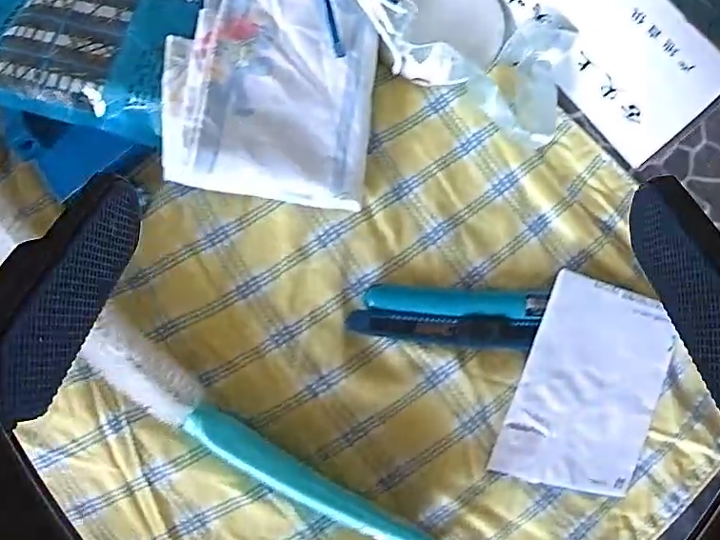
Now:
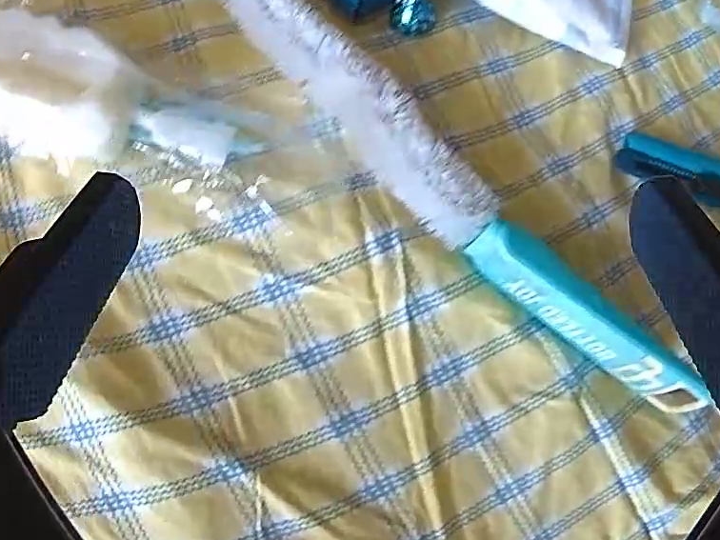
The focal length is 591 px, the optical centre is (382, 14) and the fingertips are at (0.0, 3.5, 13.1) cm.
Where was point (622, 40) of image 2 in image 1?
[350, 189]
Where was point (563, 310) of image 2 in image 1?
[282, 482]
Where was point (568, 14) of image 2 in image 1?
[265, 182]
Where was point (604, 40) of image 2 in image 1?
[323, 194]
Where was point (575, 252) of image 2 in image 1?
[294, 427]
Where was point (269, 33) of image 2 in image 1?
out of view
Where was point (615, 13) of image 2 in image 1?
[337, 161]
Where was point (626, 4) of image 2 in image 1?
[355, 143]
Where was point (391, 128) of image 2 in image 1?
[90, 333]
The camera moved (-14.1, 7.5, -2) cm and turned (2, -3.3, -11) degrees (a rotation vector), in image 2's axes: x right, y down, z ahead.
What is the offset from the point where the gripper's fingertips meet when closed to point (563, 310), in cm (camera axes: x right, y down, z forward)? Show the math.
Match in image 1: (282, 482)
Lens distortion: too large to triangulate
Estimated depth ≈ 19.9 cm
Right of the camera ≈ 7.0 cm
Down from the camera ≈ 11.4 cm
From the fingertips = (right, down, depth) - fingertips = (7.0, 11.4, 19.9) - (0.0, 3.5, 13.1) = (7.0, 7.9, 6.8) cm
Would the fingertips close on that exact spot? no
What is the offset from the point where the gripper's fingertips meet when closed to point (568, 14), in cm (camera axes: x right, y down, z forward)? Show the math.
Match in image 1: (265, 182)
Lens distortion: small
Without the rotation = (265, 182) rotated by (-2, 3.3, 11) degrees = (267, 180)
Shift in x = 267 - 568 = -301 px
Pixels from centre = 267 - 382 = -115 px
Depth = (focal length · move right - pixels from centre · move ahead) / shift = (591 · (-14.1) - (-115) · (-2)) / (-301) = (-8333.1 - 230) / (-301) = -8563.1 / (-301) = 28.4 cm
Right of the camera ≈ 9.2 cm
Down from the camera ≈ 0.0 cm
From the fingertips = (right, down, depth) - fingertips = (9.2, 0.0, 28.4) - (0.0, 3.5, 13.1) = (9.2, -3.5, 15.3) cm
Would the fingertips close on that exact spot? no
